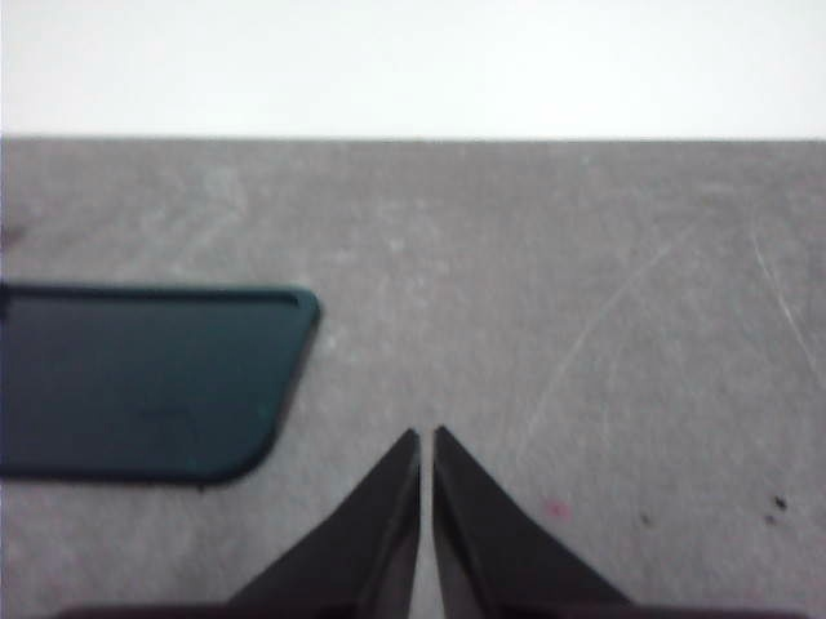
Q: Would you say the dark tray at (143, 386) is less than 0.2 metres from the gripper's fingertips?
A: No.
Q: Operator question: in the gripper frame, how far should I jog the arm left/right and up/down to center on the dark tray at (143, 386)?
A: 0.153 metres left, then 0.083 metres down.
